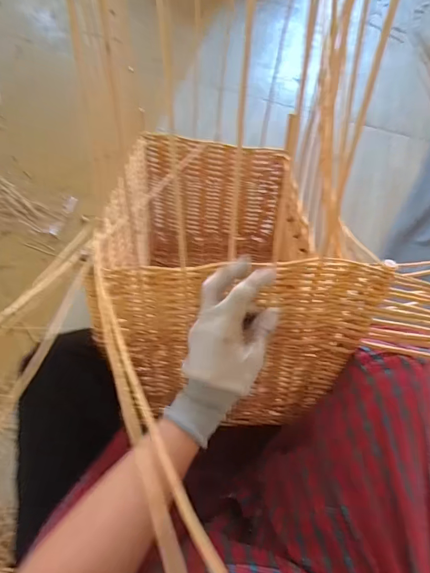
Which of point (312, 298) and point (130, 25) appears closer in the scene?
point (312, 298)

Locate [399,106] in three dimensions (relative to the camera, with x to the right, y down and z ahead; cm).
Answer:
(64.8, -63.3, 135.5)

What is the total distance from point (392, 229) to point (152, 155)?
70.1 cm

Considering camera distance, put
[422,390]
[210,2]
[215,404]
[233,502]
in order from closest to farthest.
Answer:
1. [215,404]
2. [422,390]
3. [233,502]
4. [210,2]

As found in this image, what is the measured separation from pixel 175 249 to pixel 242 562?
753 mm

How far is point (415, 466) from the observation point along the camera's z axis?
44.3 cm

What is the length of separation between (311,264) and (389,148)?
1012 mm

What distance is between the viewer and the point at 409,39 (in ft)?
4.848

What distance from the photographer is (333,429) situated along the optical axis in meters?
0.478

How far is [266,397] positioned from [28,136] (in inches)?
42.88

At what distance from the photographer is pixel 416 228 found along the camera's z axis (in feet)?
3.637

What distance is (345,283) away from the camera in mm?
471

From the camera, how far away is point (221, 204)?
0.991m

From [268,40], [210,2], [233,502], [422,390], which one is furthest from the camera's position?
[210,2]

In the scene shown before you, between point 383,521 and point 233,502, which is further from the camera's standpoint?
point 233,502

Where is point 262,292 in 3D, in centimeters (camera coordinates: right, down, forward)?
(6.0, 0.7, 48.6)

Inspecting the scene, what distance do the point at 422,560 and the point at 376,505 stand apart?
6.9cm

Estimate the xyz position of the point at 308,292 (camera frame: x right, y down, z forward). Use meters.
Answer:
(0.118, 0.008, 0.489)

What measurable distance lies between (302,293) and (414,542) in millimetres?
297

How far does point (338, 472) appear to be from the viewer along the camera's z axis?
0.462 metres

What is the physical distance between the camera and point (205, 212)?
99.4 centimetres

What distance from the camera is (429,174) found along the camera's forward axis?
1150 mm

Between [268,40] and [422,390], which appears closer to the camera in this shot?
[422,390]
